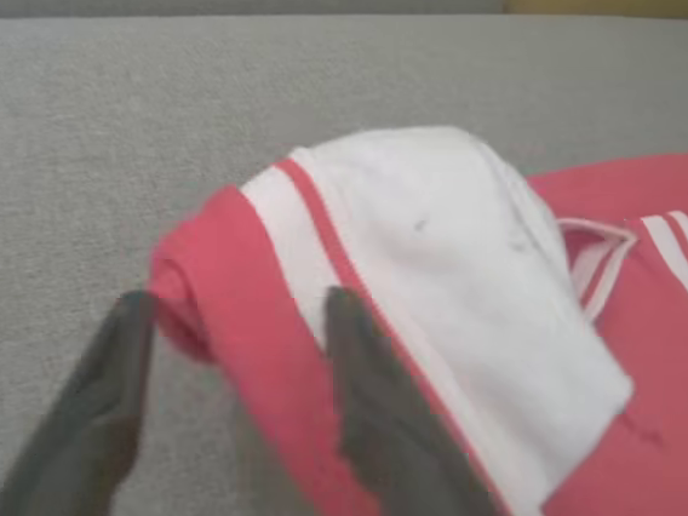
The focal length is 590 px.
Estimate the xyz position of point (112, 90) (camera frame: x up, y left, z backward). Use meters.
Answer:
(0.070, 0.096, -0.233)

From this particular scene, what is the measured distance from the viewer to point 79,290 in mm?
175

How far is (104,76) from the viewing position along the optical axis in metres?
0.236

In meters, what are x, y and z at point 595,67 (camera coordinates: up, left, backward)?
(0.113, -0.146, -0.376)

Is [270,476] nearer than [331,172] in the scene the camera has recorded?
No

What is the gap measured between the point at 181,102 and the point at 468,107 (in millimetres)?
142

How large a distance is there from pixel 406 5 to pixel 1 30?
350 mm

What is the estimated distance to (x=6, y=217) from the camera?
18.0 cm

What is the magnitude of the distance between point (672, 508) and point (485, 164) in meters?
0.126

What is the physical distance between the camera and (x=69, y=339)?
0.545ft

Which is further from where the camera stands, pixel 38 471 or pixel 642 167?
pixel 642 167

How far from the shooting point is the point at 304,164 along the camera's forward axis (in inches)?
4.89

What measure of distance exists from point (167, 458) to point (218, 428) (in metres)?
0.017

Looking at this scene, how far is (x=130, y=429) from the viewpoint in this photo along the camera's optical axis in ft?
0.252

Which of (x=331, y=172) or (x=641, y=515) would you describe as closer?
(x=331, y=172)

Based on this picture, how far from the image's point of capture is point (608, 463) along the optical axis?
184mm

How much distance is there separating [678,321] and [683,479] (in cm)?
5.9

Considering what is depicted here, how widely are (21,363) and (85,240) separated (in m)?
0.047

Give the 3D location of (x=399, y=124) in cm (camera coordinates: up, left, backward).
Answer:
(6.1, -2.4, -27.6)

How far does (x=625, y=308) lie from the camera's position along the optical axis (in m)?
0.228

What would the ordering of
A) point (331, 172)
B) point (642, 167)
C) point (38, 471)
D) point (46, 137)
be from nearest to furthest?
point (38, 471) → point (331, 172) → point (46, 137) → point (642, 167)

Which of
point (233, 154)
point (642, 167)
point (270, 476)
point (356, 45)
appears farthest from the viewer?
point (356, 45)

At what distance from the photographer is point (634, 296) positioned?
0.232m
